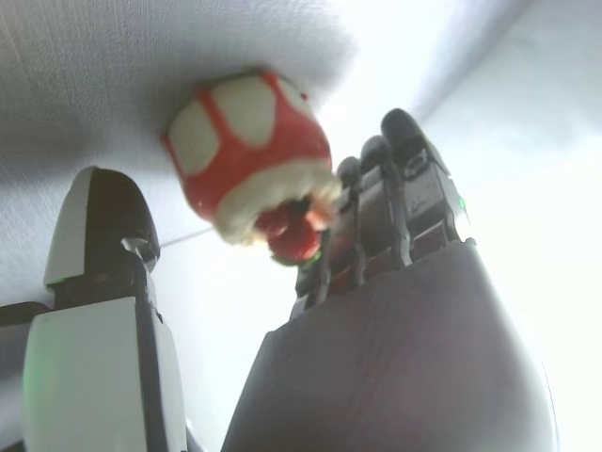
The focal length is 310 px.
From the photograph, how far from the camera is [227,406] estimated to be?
0.177m

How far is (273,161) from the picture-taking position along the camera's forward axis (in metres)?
0.110

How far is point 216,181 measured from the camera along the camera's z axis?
0.113 metres

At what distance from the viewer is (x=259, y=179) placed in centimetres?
11.0

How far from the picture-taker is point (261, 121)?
11.1 centimetres

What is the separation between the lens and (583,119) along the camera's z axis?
0.184 metres

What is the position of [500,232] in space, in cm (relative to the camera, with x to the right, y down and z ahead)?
(14.2, -0.6, 24.6)

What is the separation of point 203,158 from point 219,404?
0.456 feet

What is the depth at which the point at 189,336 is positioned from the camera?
0.186 meters

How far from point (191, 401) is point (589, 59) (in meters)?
0.300

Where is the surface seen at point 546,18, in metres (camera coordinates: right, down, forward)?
(0.140, -0.138, 0.188)

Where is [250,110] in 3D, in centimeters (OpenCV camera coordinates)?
(-2.6, -4.6, 11.1)

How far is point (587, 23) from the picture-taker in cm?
17.3

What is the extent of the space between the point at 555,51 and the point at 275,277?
234 millimetres

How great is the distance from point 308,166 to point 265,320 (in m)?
0.131

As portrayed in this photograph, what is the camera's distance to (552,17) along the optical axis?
185 millimetres
